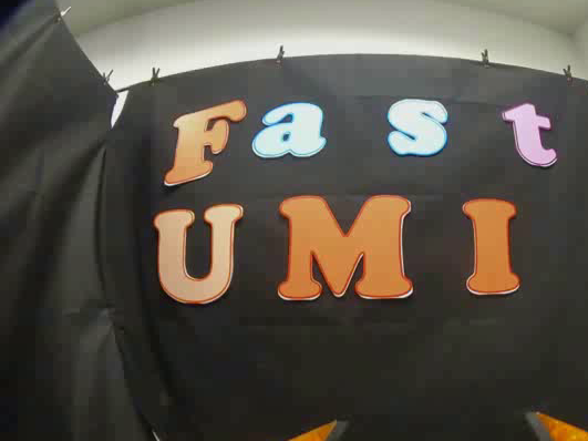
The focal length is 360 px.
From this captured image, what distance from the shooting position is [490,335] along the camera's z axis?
2.792 feet

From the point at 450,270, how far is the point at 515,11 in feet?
8.526

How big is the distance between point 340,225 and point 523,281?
0.584 meters

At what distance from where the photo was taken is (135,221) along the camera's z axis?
4.227ft

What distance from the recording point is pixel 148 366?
114.2 centimetres

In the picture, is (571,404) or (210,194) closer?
(571,404)

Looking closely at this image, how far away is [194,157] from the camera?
4.281 feet

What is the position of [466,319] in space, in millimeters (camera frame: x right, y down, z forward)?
(469, 314, 883)

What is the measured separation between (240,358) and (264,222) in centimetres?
46.3

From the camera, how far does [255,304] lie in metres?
1.031

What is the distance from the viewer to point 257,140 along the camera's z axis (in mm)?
1275

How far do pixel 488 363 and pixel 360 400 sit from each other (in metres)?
0.386

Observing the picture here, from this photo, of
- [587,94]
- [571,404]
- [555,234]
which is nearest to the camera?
[571,404]

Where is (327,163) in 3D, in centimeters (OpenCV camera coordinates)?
(9.9, -21.2, 117.4)

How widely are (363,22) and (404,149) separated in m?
1.355

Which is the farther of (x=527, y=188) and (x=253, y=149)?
(x=253, y=149)

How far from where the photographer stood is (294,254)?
104.5 centimetres

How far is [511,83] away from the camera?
127.4 cm

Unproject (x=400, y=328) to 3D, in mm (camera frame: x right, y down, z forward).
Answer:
(279, 335, 911)

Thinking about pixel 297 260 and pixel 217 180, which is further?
pixel 217 180

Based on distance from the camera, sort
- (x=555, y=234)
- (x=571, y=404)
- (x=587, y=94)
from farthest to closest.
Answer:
(x=587, y=94) → (x=555, y=234) → (x=571, y=404)

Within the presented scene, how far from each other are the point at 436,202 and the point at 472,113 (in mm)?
489

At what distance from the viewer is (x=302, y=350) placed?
3.129ft
